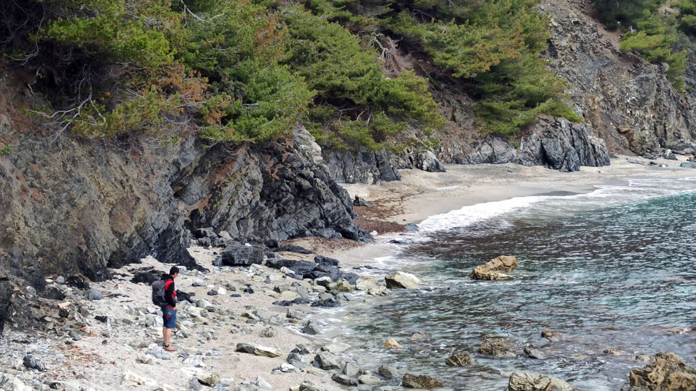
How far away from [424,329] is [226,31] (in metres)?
12.7

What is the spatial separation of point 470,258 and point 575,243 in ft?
15.9

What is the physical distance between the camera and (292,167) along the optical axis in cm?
2231

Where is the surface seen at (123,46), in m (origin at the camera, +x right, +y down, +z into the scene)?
(-4.93, -3.28, 12.72)

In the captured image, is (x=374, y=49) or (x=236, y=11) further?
(x=374, y=49)

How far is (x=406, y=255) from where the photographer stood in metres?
20.5

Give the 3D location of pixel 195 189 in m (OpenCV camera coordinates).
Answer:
(-5.06, -0.19, 19.20)

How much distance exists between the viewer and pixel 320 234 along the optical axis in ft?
72.4

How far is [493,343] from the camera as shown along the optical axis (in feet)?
37.3

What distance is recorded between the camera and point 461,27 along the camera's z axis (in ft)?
139

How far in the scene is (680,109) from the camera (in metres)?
63.3

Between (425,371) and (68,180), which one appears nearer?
(425,371)

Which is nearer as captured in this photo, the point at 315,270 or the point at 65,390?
the point at 65,390

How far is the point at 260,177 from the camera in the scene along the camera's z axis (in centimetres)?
2111

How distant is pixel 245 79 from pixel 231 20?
242 cm

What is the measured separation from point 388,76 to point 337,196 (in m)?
15.2

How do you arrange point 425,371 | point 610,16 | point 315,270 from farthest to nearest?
point 610,16 > point 315,270 > point 425,371

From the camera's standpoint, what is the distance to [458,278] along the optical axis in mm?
17109

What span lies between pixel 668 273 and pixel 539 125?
30693 mm

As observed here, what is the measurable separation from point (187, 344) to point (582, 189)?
33113 millimetres

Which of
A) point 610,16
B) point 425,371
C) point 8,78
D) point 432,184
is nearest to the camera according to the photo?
point 425,371

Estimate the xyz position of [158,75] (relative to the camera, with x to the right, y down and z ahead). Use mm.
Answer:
(-5055, -3210, 15414)

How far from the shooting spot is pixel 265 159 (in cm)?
2198
